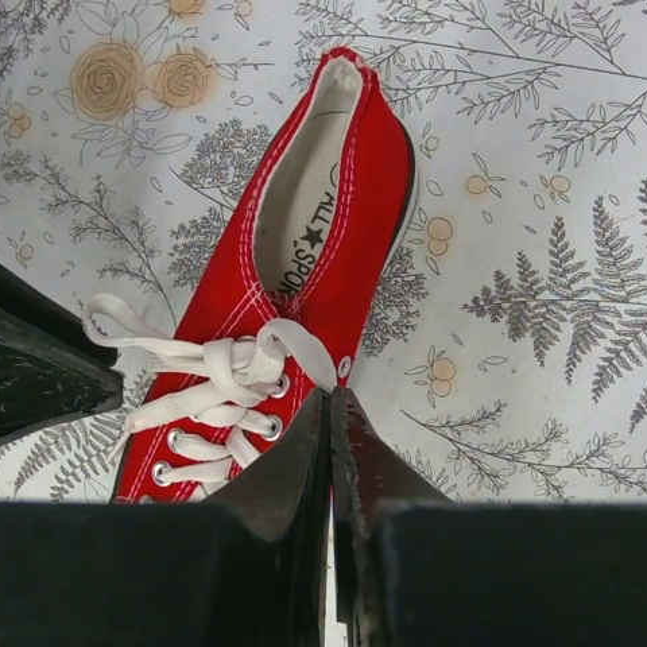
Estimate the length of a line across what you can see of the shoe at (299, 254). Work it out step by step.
Physical size ~ 15.9 cm
Edge pixels: (124, 436), (409, 142)
Size in pixels = sqrt((409 - 124)**2 + (436 - 142)**2) = 409 px
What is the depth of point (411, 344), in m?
0.252
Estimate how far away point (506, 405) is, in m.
0.244
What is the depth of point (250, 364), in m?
0.200
